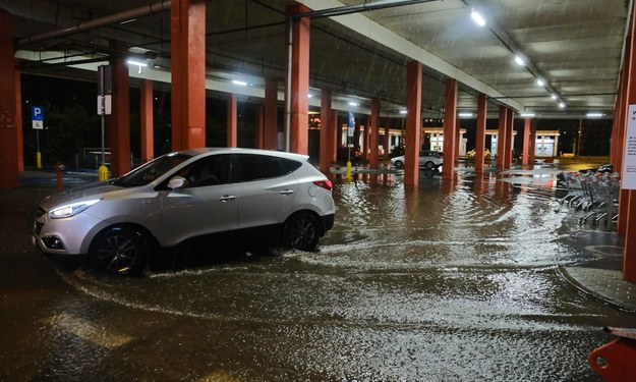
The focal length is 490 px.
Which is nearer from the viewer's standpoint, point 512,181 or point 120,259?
point 120,259

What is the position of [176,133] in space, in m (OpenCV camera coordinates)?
(-3.21, -1.29, 11.14)

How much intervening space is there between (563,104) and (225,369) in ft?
144

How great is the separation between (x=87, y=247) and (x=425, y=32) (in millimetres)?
15836

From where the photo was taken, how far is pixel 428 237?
953 centimetres

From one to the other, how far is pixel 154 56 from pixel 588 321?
17.8m

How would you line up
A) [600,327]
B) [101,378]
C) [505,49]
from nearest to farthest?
1. [101,378]
2. [600,327]
3. [505,49]

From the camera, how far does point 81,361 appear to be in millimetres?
4035

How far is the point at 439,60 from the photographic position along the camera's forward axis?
23.8 m

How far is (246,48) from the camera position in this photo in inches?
871

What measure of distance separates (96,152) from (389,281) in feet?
97.3

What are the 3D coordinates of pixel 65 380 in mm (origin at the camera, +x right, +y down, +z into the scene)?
(-1913, 1435, 3721)

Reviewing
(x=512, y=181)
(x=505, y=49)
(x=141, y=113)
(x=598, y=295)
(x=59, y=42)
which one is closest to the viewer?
(x=598, y=295)

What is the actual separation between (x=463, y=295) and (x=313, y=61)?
2071cm

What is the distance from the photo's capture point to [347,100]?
43562mm

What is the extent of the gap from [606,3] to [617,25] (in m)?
2.86

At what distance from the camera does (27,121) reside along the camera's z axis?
109ft

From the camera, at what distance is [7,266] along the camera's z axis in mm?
6898

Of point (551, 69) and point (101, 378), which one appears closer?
point (101, 378)

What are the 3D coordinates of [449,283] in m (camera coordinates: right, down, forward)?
(1.74, 1.23, 6.50)

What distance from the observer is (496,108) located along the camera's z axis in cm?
4847

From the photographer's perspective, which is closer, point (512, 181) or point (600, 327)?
point (600, 327)

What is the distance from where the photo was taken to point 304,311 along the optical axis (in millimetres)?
5316
